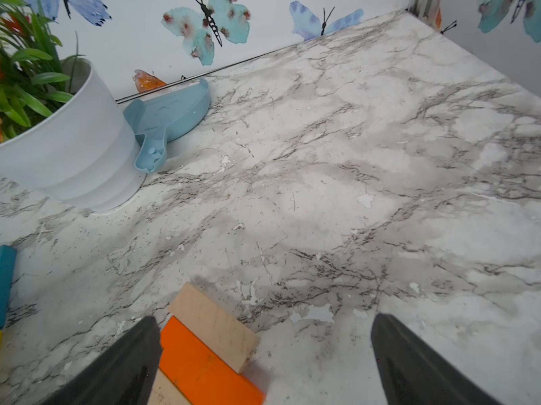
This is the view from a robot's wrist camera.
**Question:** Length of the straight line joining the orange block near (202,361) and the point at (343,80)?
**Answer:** 350 mm.

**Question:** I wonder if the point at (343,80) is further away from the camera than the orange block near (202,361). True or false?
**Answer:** True.

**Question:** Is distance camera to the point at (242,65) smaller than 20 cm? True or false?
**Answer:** False.

